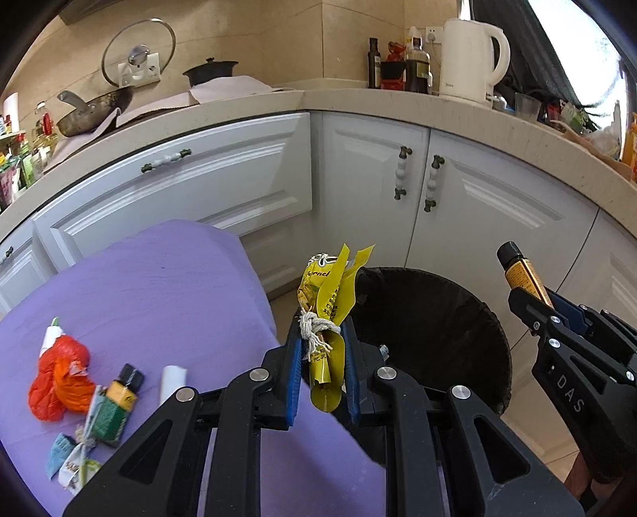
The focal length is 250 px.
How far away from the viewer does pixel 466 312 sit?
297mm

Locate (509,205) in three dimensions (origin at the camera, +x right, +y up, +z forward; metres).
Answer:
(0.316, 0.104, 0.311)

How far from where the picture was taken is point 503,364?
0.22 m

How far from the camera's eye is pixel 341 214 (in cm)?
70.8

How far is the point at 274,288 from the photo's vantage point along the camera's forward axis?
36.85 inches

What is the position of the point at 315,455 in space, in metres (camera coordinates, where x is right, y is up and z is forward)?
(-0.003, -0.107, 0.108)

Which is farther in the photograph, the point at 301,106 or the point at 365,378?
the point at 301,106

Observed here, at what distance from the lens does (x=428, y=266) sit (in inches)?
20.70

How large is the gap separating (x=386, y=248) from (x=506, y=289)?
320 mm

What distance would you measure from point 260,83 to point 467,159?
0.68 meters

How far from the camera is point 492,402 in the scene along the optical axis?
19.5cm

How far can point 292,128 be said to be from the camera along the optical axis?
0.57 m

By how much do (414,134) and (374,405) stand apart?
1.573 feet

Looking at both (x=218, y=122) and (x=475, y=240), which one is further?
(x=218, y=122)

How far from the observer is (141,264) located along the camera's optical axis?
9.62 inches

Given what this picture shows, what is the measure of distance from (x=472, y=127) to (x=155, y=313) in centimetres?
48.2

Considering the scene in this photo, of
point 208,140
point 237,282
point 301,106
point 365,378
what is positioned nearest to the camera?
point 365,378

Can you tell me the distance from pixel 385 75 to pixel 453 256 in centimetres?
73.5

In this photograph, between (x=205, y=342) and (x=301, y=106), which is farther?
(x=301, y=106)

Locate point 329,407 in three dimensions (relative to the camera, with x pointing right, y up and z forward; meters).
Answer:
(0.003, -0.064, 0.098)

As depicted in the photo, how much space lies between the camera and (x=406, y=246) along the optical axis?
556mm

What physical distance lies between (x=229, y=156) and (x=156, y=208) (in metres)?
0.21

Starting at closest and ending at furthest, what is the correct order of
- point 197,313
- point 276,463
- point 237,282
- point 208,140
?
point 276,463, point 197,313, point 237,282, point 208,140
